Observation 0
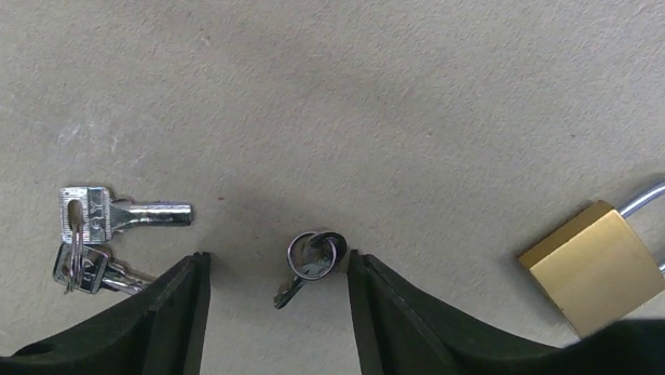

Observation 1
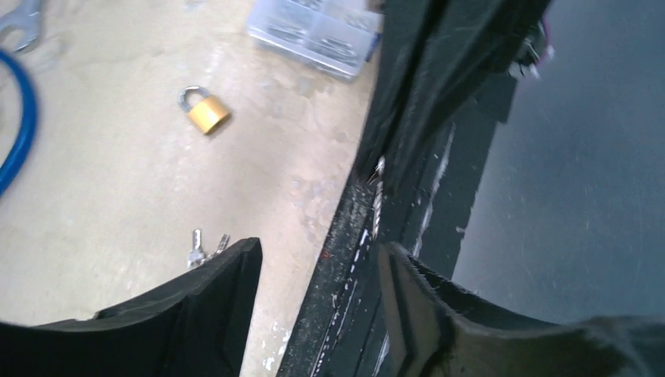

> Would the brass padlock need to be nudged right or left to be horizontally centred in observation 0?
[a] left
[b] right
a
